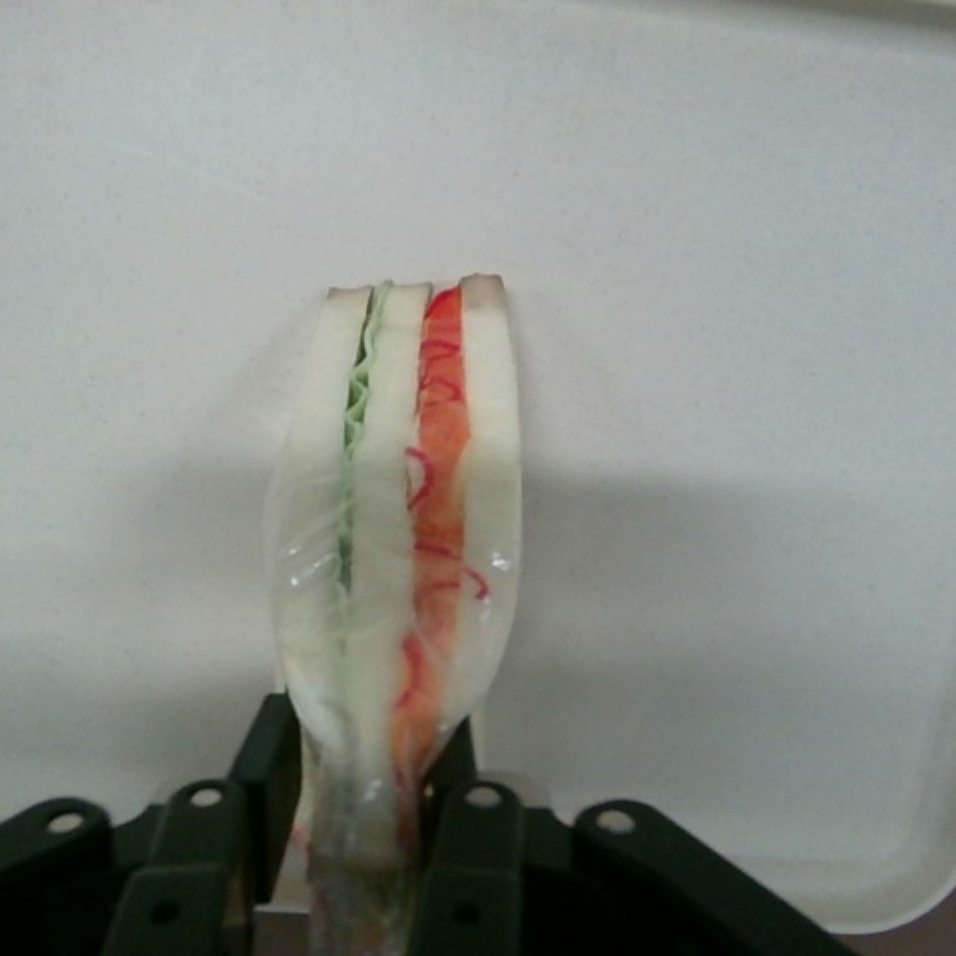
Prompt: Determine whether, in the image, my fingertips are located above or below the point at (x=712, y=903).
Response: above

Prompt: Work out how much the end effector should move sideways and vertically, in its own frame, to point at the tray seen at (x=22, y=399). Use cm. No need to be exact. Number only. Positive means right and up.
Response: (-9, 7)

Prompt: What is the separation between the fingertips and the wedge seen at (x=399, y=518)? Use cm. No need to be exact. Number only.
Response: 5

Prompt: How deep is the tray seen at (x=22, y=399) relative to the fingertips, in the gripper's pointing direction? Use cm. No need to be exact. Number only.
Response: 5

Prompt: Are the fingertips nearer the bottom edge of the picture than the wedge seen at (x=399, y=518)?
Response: yes

